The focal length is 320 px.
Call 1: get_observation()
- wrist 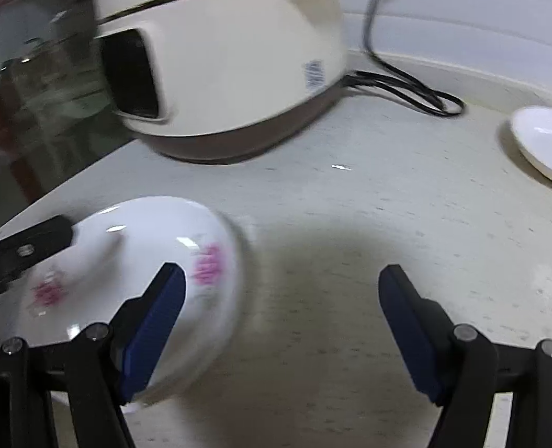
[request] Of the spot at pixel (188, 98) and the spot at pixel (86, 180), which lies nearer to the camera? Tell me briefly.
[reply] the spot at pixel (188, 98)
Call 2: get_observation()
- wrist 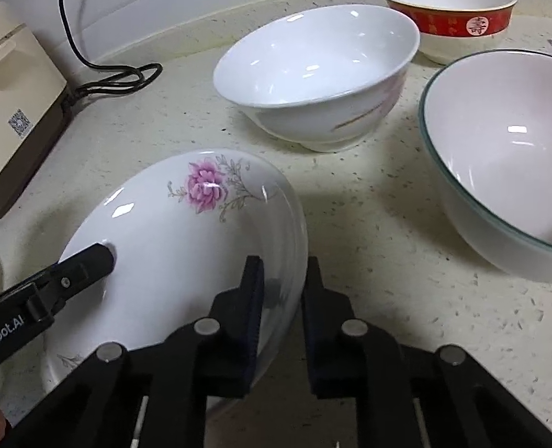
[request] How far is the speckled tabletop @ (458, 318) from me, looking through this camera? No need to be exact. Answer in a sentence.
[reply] I'd say 120 mm.
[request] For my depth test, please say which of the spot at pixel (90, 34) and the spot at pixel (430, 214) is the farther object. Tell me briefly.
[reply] The spot at pixel (90, 34), by depth.
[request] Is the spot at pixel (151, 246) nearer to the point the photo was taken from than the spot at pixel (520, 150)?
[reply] No
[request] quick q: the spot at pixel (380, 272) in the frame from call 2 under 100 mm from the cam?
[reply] No
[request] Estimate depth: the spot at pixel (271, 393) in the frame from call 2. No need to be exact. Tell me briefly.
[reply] About 126 mm.
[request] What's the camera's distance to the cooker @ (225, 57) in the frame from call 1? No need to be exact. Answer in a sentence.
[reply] Its depth is about 209 mm.
